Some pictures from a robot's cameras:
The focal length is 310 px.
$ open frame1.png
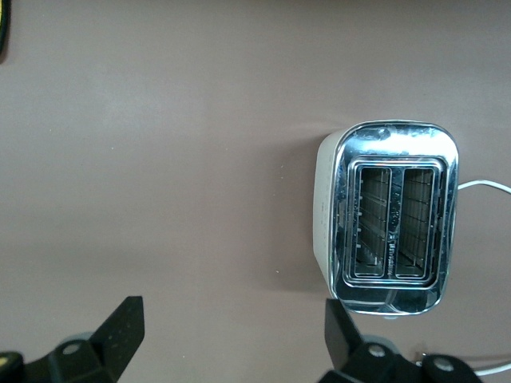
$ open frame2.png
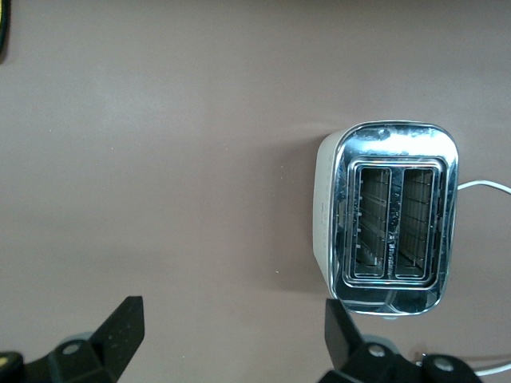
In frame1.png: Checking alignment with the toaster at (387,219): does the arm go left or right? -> right
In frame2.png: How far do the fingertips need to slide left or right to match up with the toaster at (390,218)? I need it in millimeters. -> right: 185
